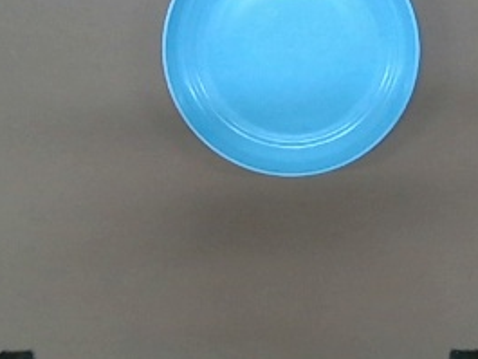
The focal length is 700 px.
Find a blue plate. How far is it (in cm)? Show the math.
Position in the image: (289, 31)
Opposite edges: (163, 49), (419, 49)
Apparent size = 419 - 163 = 256 px
True size: about 19.7 cm
Distance = focal length * true size / apparent size = 700 * 19.7 / 256 = 53.9 cm
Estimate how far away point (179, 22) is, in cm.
54.0
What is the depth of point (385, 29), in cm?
54.5
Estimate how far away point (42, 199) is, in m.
0.590
